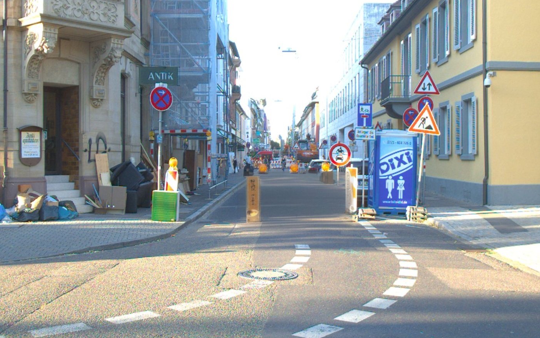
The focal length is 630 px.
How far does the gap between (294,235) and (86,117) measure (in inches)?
290

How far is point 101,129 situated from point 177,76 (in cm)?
432

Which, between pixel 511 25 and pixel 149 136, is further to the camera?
pixel 149 136

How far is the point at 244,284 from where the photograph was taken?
7644 millimetres

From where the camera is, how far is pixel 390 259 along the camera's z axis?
988cm

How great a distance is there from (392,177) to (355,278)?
31.9ft

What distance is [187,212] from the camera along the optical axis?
17.9 meters

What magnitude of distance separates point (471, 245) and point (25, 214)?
9.72 metres

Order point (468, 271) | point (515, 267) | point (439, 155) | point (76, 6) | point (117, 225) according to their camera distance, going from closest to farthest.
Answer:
point (468, 271) → point (515, 267) → point (117, 225) → point (76, 6) → point (439, 155)

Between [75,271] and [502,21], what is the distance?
49.6 ft

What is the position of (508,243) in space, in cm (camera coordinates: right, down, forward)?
(458, 136, 1212)

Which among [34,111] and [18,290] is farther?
[34,111]

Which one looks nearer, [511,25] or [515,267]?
[515,267]

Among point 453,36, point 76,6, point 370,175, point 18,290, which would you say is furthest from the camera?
point 453,36

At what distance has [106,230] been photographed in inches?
509

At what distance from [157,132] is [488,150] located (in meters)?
11.3

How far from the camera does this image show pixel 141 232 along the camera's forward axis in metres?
12.9

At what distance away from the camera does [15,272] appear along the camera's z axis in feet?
28.4

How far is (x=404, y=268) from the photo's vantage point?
29.3ft

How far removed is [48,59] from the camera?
16.1m

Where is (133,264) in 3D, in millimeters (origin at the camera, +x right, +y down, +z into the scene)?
(-1998, 1329, 9158)

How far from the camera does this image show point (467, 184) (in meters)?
21.3

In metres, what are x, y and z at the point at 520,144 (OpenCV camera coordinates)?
(7.55, -0.71, 18.94)
